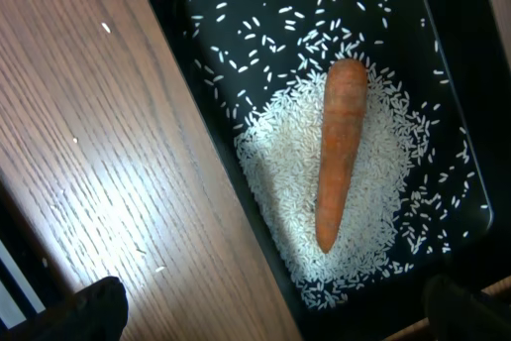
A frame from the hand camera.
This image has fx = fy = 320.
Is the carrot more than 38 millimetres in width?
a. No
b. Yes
a
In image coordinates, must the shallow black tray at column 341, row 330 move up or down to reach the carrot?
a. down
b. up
b
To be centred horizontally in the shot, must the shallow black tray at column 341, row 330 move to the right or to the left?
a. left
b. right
a
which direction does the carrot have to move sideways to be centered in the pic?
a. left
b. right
a
